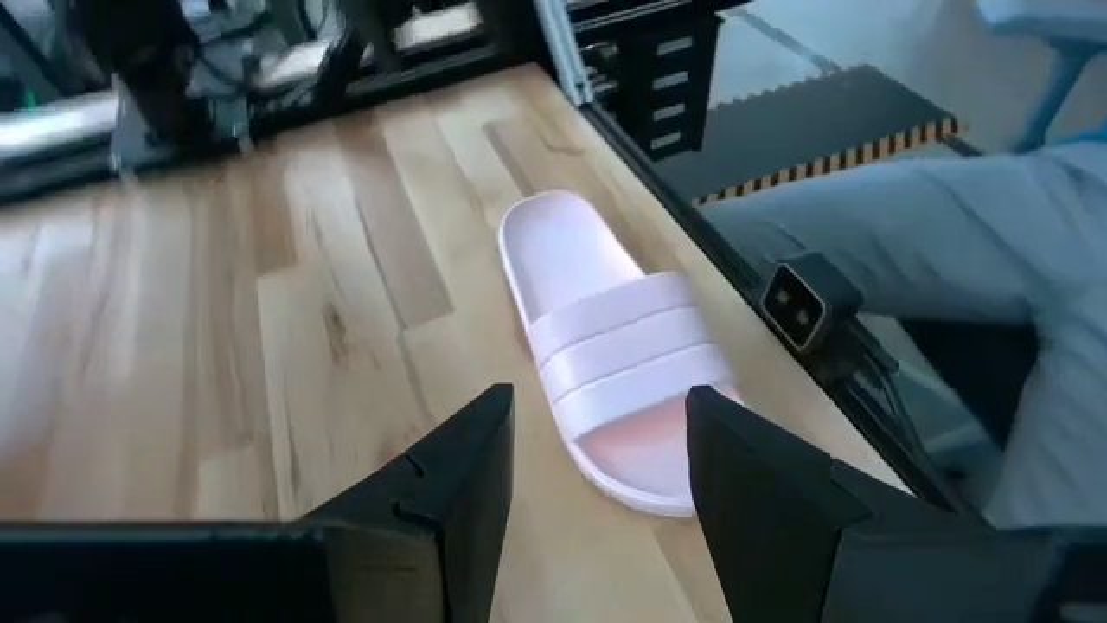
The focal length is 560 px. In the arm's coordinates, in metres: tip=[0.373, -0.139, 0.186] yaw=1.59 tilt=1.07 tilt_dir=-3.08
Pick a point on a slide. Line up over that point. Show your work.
Slide: pixel (616, 353)
Going straight down, the gripper lands: below the picture
Gap right in the picture: about 0.008 m
Gap up in the picture: about 0.127 m
Picture right, in the arm's axes = (cos(yaw), sin(yaw)) = (cos(1.59), sin(1.59)) = (-0.019, 1.000)
Picture up, in the arm's axes = (-sin(yaw), cos(yaw)) = (-1.000, -0.019)
Move = gap right * picture right + gap up * picture up = 0.008 * (-0.019, 1.000) + 0.127 * (-1.000, -0.019) = (-0.127, 0.006) m
Target = tip + move = (0.373, -0.139) + (-0.127, 0.006) = (0.246, -0.133) m
Distance to move = sqrt((-0.127)^2 + 0.006^2) = 0.127 m
Already lined up (within 0.02 m)? 0.127 >= 0.02, so no
